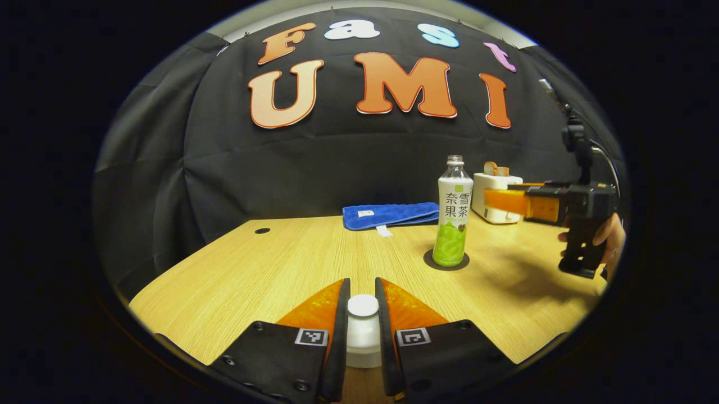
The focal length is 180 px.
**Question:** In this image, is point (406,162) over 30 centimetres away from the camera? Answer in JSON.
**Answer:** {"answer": true}

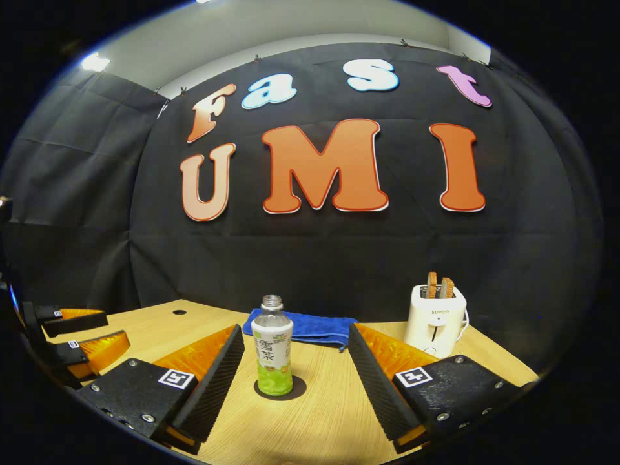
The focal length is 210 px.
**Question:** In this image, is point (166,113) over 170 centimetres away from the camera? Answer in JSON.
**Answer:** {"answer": false}

